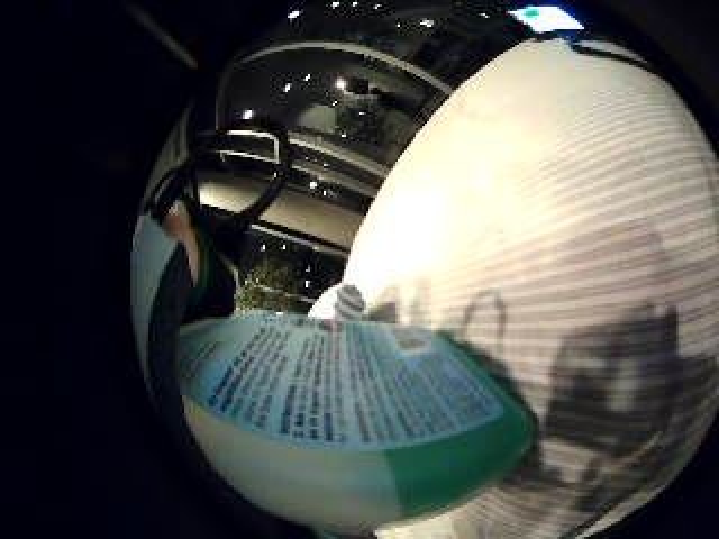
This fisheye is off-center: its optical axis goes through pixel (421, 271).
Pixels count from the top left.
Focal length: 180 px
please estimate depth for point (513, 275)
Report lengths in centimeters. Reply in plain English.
Point (513, 275) appears at a camera distance of 8.6 cm.
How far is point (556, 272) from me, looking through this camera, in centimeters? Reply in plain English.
Relative to the camera, point (556, 272) sits at a depth of 6.5 cm.
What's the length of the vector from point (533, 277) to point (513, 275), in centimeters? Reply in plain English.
Point (533, 277) and point (513, 275) are 1.2 cm apart.
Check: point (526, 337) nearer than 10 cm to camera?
yes
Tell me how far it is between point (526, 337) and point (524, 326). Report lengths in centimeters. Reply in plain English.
Point (524, 326) lies at a distance from point (526, 337) of about 0.5 cm.
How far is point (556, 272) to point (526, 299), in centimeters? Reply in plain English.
The distance of point (556, 272) from point (526, 299) is about 1.8 cm.
